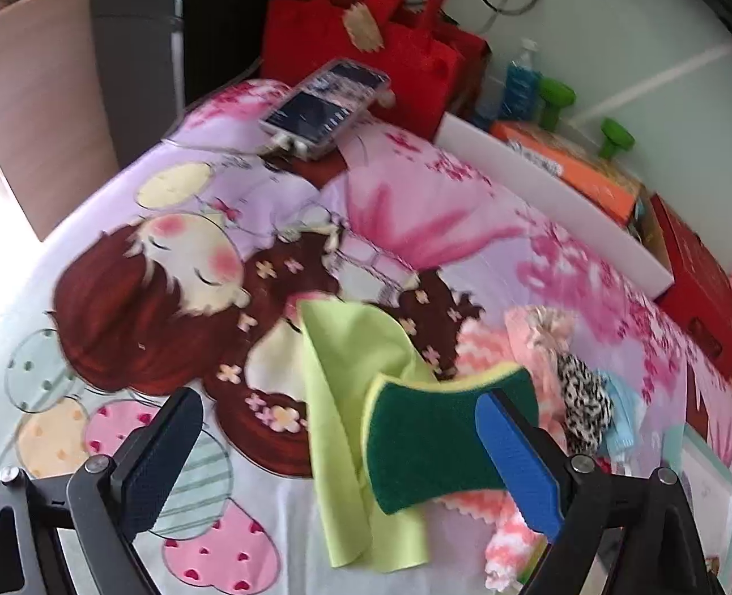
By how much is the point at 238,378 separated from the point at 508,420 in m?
0.164

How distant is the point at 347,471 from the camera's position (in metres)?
0.181

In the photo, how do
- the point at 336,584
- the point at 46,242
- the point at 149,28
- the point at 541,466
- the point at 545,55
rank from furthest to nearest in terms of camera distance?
the point at 545,55
the point at 149,28
the point at 46,242
the point at 336,584
the point at 541,466

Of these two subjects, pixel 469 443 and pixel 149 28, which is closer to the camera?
pixel 469 443

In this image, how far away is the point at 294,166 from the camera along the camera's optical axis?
0.311 m

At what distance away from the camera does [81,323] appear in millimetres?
177

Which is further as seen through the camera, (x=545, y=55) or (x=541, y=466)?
(x=545, y=55)

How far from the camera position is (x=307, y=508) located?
17.1 centimetres

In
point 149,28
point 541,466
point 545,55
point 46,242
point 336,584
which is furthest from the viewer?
point 545,55

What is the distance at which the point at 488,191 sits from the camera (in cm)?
37.6

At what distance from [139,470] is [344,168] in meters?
0.322

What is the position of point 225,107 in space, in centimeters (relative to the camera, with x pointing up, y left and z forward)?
(22.2, 15.9, 33.7)

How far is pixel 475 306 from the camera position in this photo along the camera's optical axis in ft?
0.913

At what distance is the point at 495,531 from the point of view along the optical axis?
0.601 ft

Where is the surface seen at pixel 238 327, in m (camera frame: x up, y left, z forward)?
(-0.020, 0.083, 0.217)

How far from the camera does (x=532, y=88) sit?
0.500 m

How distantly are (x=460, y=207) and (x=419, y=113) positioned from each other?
0.166 meters

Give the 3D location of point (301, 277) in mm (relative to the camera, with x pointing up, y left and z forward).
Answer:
(14, 47, 247)

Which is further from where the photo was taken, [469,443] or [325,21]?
[325,21]

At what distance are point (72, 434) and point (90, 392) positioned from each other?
0.032m

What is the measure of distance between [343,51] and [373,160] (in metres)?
0.200

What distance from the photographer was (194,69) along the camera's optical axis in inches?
15.27

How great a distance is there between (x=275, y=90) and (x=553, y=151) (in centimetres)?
38.1
